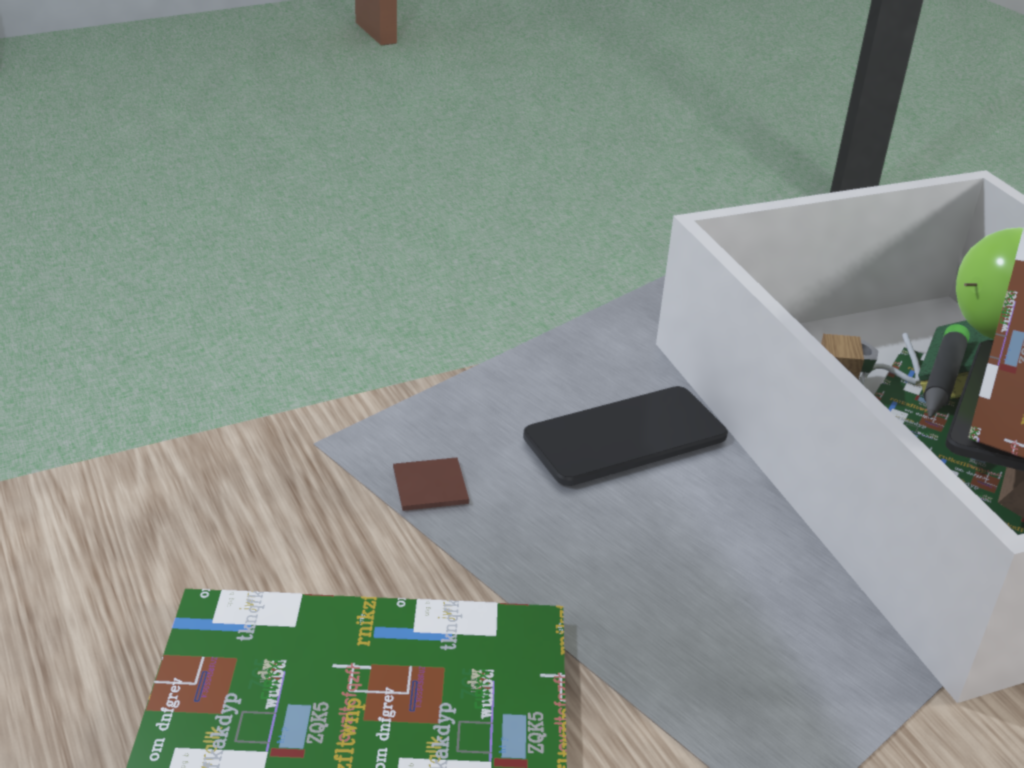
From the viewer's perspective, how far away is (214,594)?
0.756 m

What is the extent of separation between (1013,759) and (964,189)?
1.703ft

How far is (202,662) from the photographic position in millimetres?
712

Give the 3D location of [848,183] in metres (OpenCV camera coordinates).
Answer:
(0.828, -0.493, 3.034)

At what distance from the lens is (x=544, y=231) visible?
2946mm

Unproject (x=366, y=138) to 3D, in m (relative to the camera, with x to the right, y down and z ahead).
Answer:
(-0.393, -0.663, 3.328)

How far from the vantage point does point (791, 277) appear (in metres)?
1.026

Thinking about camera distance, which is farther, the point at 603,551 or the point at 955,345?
the point at 955,345

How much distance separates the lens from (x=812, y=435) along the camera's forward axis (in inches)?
32.54

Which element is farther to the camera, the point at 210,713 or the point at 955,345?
the point at 955,345

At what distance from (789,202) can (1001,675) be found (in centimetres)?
41.5

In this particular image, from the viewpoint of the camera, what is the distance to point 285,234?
2.876 m

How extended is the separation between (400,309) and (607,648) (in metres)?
1.932

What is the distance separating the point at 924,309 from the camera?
108.9 centimetres

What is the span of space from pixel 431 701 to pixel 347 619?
0.081 m

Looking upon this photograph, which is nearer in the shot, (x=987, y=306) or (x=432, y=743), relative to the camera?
(x=432, y=743)

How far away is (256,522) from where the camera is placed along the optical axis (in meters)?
0.830

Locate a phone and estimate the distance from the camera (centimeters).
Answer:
(623, 435), 91.1 centimeters
